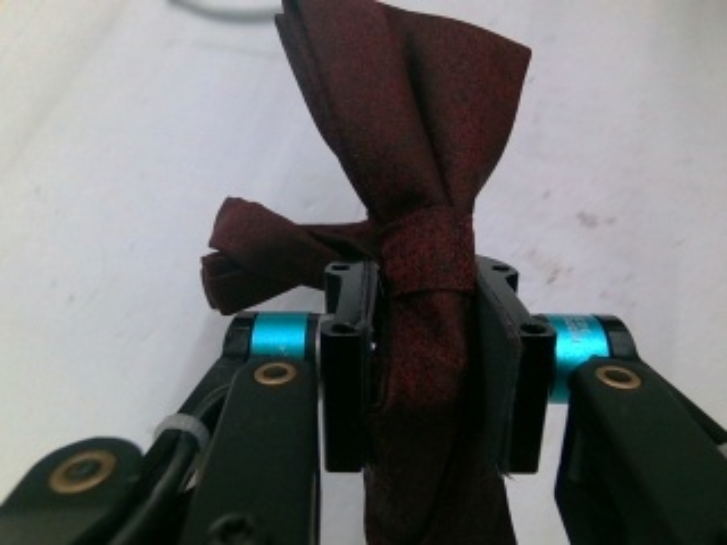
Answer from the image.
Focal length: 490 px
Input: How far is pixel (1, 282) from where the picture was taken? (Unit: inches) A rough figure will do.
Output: 9 inches
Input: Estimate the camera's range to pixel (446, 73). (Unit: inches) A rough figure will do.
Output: 4 inches
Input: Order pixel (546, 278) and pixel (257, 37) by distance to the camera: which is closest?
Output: pixel (546, 278)
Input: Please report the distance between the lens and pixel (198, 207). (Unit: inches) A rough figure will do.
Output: 9 inches
